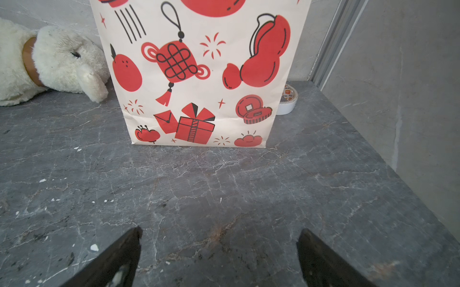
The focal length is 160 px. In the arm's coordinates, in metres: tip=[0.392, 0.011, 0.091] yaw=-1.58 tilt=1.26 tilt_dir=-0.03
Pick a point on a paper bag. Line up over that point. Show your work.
Paper bag: at (199, 74)
Where the gripper would land: (214, 266)
Error right in the image ≈ -0.021 m
Error up in the image ≈ 0.134 m
Image right, in the arm's axes = (cos(yaw), sin(yaw)) = (cos(-1.58), sin(-1.58)) = (-0.009, -1.000)
Image up, in the arm's axes = (-sin(yaw), cos(yaw)) = (1.000, -0.009)
Move = error right * image right + error up * image up = -0.021 * (-0.009, -1.000) + 0.134 * (1.000, -0.009) = (0.134, 0.020) m
New position = tip + move = (0.392, 0.011) + (0.134, 0.020) = (0.526, 0.031) m
Length of the move = sqrt(0.134^2 + 0.020^2) = 0.135 m
Lined up before moving (within 0.02 m)? 0.135 >= 0.02, so no
